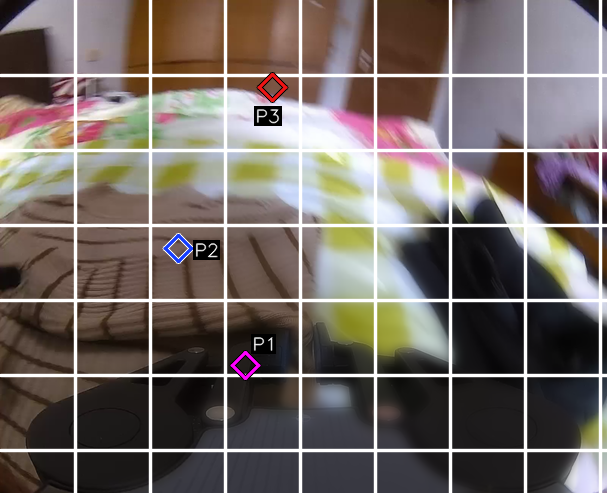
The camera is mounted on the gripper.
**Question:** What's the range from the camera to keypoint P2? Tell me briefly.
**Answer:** 8.4 inches, roughly.

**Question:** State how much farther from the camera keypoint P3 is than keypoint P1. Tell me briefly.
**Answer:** Looks like 68.7 inches.

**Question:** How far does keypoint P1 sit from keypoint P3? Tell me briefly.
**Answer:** Roughly 87.1 inches in a straight line.

